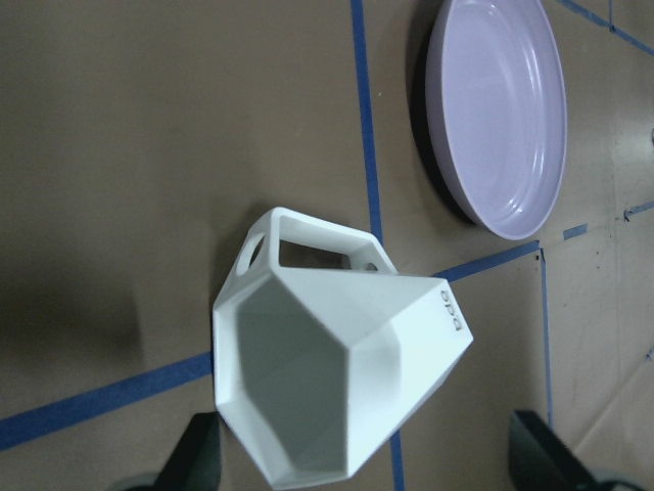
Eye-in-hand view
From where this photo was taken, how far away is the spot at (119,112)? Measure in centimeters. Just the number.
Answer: 17.6
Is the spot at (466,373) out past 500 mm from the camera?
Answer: No
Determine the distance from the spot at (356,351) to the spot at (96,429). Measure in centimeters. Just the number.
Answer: 10.0
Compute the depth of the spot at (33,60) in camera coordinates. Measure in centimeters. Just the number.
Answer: 15.7
